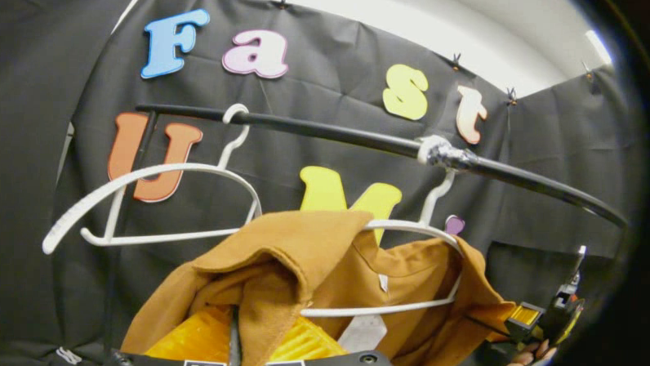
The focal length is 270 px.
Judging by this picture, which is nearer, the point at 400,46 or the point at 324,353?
the point at 324,353

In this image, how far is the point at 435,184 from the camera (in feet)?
2.686

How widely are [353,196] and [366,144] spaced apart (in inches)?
21.41

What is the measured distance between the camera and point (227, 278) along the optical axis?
0.369ft

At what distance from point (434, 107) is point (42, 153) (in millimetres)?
1305

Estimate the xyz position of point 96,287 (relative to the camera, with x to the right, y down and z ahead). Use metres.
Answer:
(-0.719, 0.418, 0.552)

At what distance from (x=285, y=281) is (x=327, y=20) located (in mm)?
1032

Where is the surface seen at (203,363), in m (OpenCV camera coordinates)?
(-0.032, 0.065, 0.056)

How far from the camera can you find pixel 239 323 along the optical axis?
91 millimetres

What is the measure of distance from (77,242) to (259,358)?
2.947 ft

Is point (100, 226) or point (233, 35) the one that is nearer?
point (100, 226)

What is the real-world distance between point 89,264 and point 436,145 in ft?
3.162

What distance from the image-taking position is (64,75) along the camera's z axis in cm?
43.4

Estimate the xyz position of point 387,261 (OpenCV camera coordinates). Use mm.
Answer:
(65, 85, 242)

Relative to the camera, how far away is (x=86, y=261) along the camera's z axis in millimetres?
544

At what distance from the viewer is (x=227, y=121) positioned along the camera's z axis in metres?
0.278

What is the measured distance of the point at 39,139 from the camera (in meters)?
0.402

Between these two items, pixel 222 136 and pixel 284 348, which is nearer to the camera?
pixel 284 348

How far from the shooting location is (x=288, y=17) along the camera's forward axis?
0.805 m

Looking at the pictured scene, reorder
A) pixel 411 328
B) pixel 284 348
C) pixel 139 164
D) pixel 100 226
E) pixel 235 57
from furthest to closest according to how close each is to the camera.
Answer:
pixel 235 57 → pixel 100 226 → pixel 139 164 → pixel 411 328 → pixel 284 348

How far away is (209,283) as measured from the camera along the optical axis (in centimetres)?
11.4

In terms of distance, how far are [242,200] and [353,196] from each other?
1.068ft

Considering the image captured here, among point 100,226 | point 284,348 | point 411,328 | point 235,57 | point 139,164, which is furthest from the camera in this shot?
point 235,57
